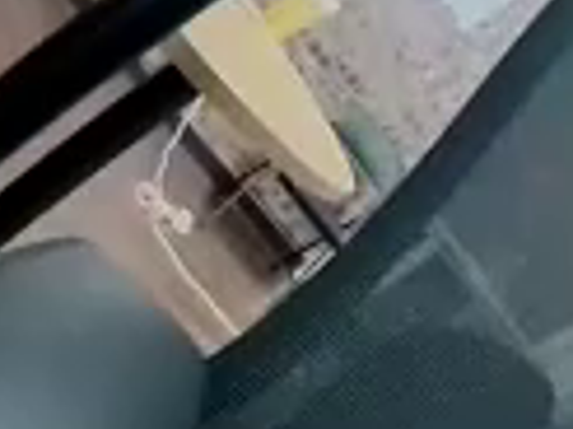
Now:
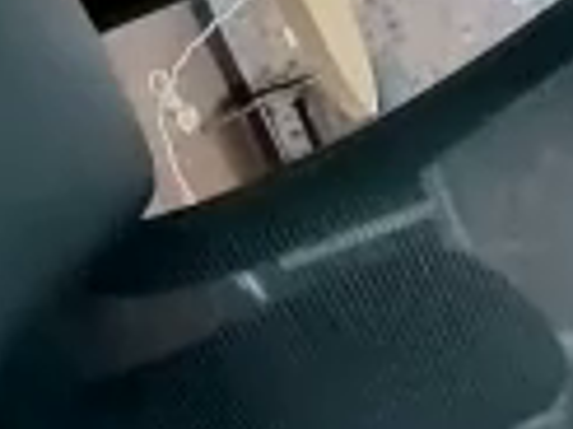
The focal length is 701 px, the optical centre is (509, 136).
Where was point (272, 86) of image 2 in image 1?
[252, 168]
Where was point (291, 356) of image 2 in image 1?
out of view
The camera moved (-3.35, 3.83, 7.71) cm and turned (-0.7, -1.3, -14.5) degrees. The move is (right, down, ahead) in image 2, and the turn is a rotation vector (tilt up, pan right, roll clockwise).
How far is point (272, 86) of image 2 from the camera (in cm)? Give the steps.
Match in image 1: (252, 168)
Lens distortion: too large to triangulate
Depth ≈ 258.6 cm
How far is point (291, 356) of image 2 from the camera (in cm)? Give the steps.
Match in image 1: out of view, so can't triangulate
Depth ≈ 30.7 cm
